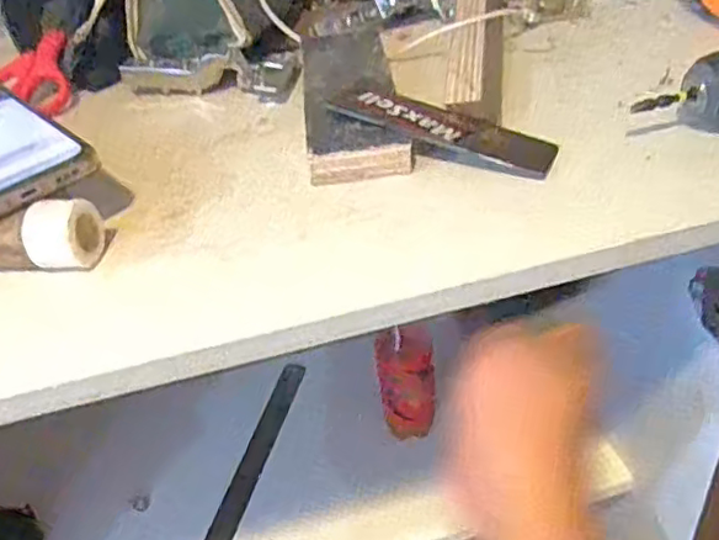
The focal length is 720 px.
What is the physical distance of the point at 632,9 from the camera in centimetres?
57.5

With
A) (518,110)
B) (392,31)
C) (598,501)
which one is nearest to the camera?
(518,110)

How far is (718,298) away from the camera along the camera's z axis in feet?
1.652

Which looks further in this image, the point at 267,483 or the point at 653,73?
the point at 267,483

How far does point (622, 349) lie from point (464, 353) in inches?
14.36

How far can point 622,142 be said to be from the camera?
1.352 ft

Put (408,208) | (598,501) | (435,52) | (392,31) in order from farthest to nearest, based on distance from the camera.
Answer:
(598,501)
(392,31)
(435,52)
(408,208)

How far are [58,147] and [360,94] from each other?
17.2cm

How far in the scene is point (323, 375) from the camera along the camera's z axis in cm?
85.2

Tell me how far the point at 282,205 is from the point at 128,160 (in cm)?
11.8

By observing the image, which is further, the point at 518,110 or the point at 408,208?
the point at 518,110

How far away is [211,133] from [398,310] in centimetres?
21.6

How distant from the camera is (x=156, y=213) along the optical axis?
40.0cm

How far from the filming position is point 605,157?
1.315 feet

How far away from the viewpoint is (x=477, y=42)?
1.631 feet

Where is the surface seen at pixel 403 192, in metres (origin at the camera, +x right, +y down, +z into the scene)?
(0.023, -0.041, 0.388)

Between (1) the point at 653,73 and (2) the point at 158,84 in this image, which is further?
(2) the point at 158,84

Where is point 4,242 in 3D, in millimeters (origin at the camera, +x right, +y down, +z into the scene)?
(-173, -14, 353)

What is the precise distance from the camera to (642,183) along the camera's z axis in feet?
1.238

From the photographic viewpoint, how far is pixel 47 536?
0.715m

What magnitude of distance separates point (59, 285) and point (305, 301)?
0.410 feet

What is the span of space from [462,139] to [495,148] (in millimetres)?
19

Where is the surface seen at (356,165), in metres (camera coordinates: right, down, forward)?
(-0.002, -0.058, 0.402)
